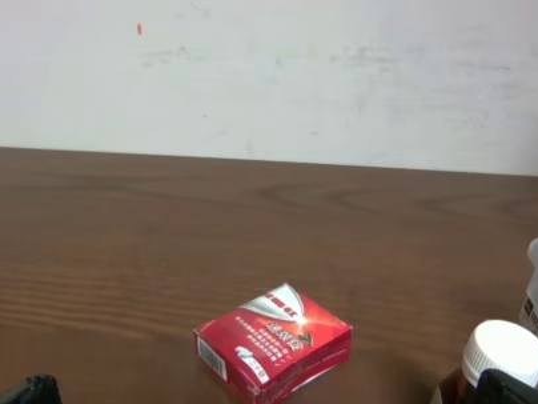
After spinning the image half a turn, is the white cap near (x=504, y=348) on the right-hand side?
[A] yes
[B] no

B

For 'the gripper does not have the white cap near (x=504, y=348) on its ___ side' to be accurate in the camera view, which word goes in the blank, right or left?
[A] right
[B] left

B

